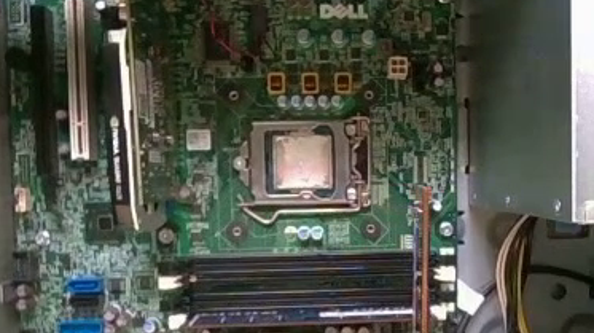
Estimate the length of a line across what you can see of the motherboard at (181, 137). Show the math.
True span ≈ 24.4 cm
Opposite edges: (11, 137), (454, 137)
Apparent span = 454 - 11 = 443 px
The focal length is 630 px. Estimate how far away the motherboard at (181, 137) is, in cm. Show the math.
Depth = focal length · true span / apparent span = 630 · 24.4 / 443 = 34.7 cm
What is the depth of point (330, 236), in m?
0.36
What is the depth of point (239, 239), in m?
0.35
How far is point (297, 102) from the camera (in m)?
0.34
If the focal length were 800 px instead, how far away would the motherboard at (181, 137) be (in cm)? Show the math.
Depth = focal length · true span / apparent span = 800 · 24.4 / 443 = 44.1 cm
